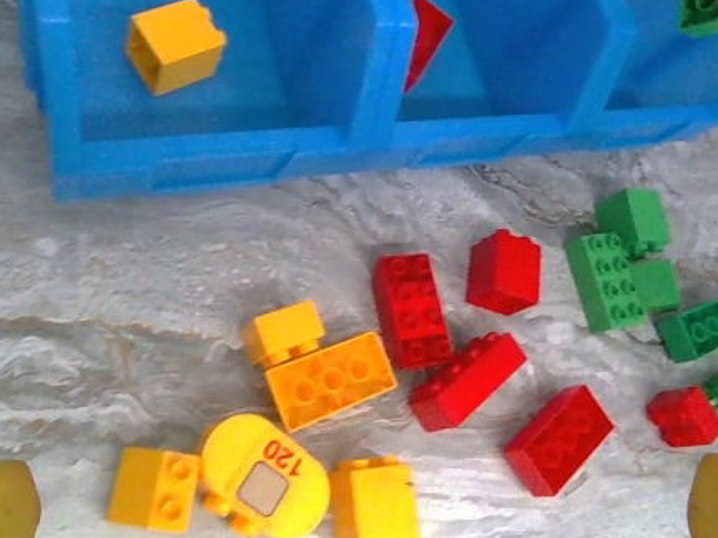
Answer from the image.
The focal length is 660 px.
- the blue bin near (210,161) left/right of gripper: Left
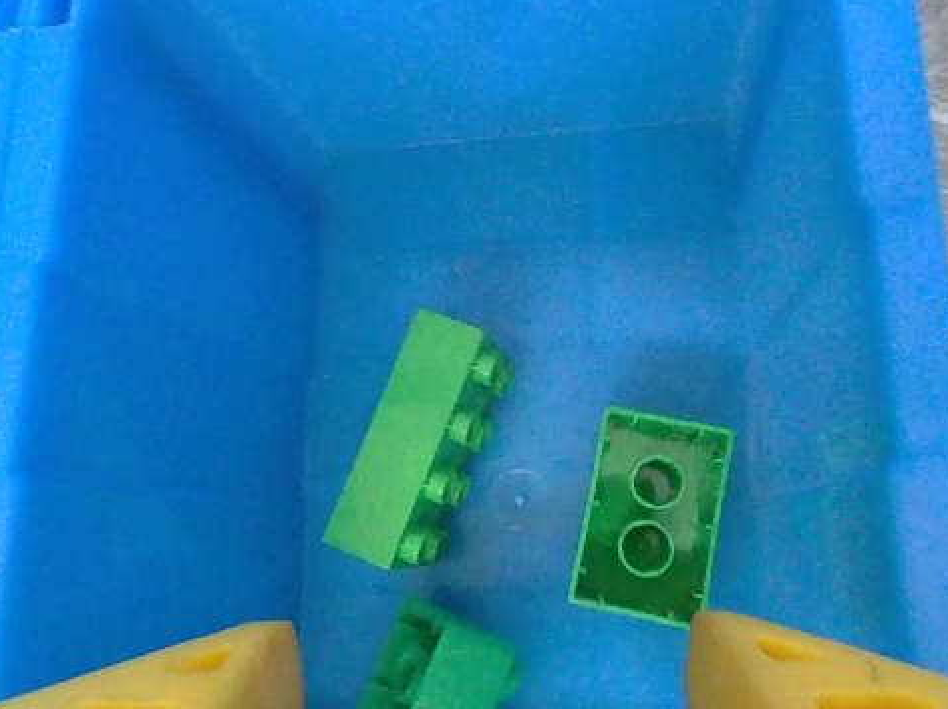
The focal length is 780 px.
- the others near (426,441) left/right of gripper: Left
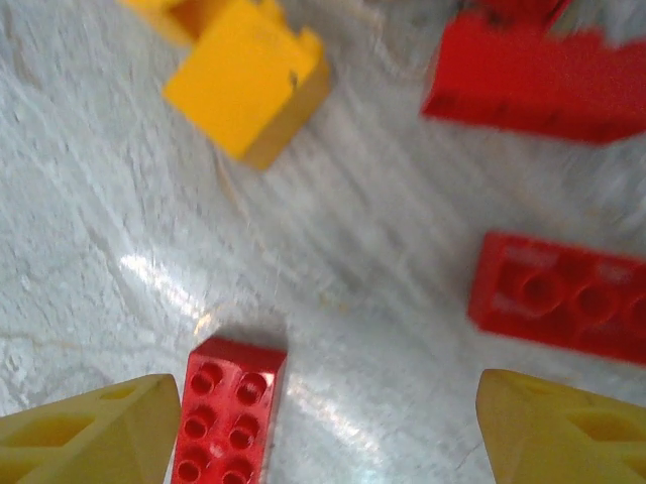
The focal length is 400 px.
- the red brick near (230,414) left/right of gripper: Left
